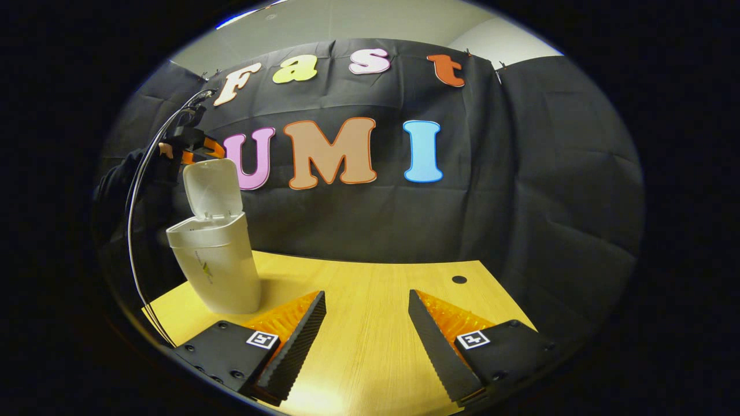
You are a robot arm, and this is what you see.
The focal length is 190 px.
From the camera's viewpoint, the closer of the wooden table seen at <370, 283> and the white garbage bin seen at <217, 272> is the white garbage bin.
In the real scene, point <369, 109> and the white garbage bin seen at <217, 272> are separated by 76.6 centimetres, point to point.
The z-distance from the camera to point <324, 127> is 63.6 centimetres.
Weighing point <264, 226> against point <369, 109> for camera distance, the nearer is point <369, 109>.
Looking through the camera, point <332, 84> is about 58.5 centimetres away.
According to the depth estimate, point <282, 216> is 74.7 centimetres from the camera.
